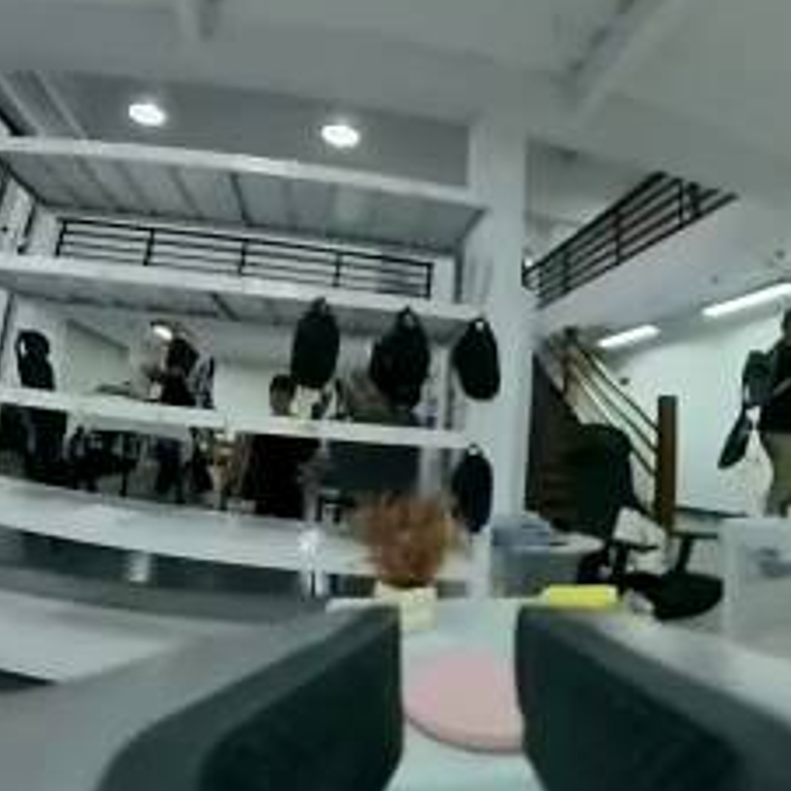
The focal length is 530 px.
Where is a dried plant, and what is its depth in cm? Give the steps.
Position in the image: (411, 533)
Edge pixels: (362, 542), (453, 542)
Size in the image = 453 − 362 = 91 px
True size ≈ 15.3 cm
Depth = focal length × true size ÷ size in the image = 530 × 15.3 ÷ 91 = 89.1 cm
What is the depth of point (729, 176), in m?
2.863
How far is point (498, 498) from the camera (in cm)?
200.8
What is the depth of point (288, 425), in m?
1.517
